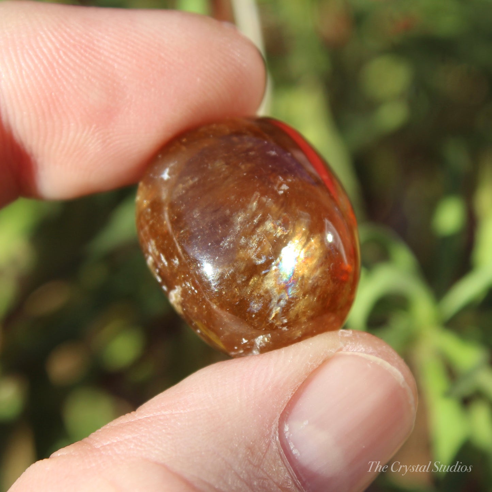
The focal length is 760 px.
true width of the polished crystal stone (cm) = 2.2
